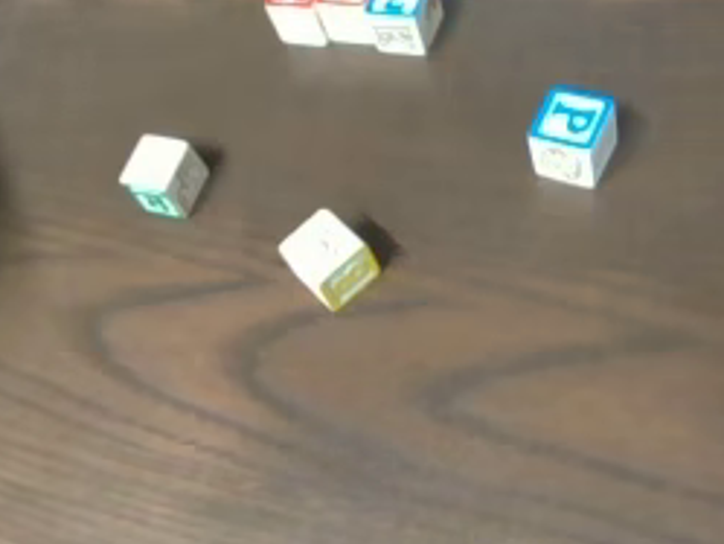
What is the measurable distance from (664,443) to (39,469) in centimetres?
29.0

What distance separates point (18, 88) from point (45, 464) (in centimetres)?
26.2

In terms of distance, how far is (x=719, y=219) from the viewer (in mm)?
421

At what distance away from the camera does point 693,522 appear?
36.4 cm

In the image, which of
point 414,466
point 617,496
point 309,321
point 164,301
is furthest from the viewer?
point 164,301

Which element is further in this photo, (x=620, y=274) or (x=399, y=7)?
(x=399, y=7)

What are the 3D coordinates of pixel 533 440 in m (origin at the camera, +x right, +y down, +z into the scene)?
(0.070, 0.070, 0.396)

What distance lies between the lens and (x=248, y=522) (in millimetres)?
411

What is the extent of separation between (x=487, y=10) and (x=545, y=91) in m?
0.07

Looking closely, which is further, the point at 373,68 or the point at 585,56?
the point at 373,68

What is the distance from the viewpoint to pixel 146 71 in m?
0.57

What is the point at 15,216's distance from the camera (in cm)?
53.9

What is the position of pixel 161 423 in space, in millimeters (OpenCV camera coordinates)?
(-97, 73, 447)

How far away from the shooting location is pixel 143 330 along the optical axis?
47.6cm

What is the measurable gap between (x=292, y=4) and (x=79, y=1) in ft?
0.60

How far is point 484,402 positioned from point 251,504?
0.368 feet

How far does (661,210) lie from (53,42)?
39.4cm

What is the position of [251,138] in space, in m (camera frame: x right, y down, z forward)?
(-0.062, -0.073, 0.518)

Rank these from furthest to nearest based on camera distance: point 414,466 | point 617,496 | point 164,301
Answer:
point 164,301 > point 414,466 > point 617,496

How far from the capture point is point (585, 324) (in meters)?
0.41

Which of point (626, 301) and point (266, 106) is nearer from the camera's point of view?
point (626, 301)

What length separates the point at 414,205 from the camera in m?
0.47

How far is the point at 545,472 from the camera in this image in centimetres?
38.8
